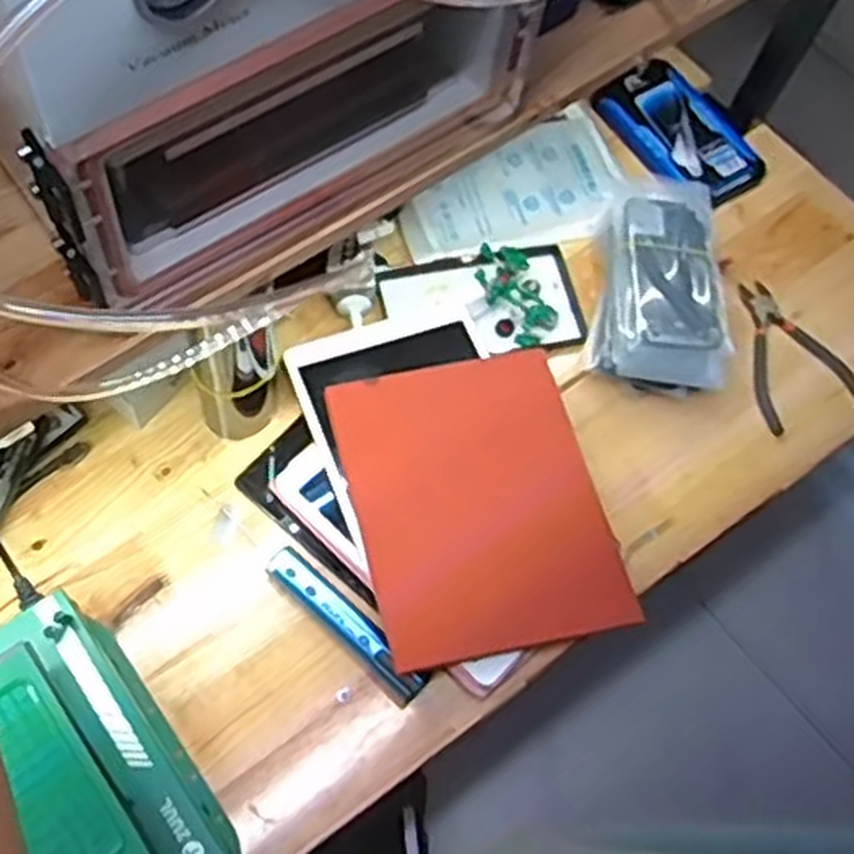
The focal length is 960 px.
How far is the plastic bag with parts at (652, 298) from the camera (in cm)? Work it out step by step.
Edge pixels: (658, 181), (658, 389)
Real size: about 18.9 cm
Size in the image = 389 - 181 = 208 px
Depth = focal length * real size / size in the image = 960 * 18.9 / 208 = 87.2 cm
